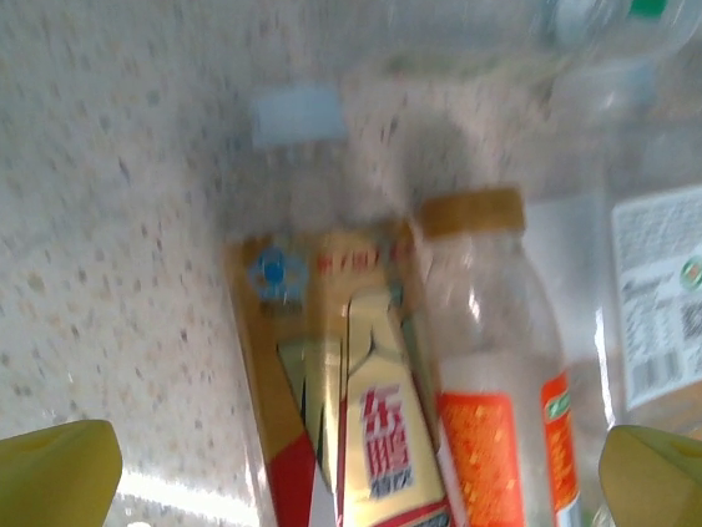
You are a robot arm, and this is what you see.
The red-and-gold labelled bottle at pixel [369, 444]: less than 300 mm from camera? Write 1 for yes and 0 for no.
=> 1
The point at [624, 339]: less than 500 mm from camera? Write 1 for yes and 0 for no.
=> 1
The point at [142, 343]: less than 300 mm from camera? Write 1 for yes and 0 for no.
=> 1
The point at [60, 520]: less than 60 mm from camera? Write 1 for yes and 0 for no.
=> 0
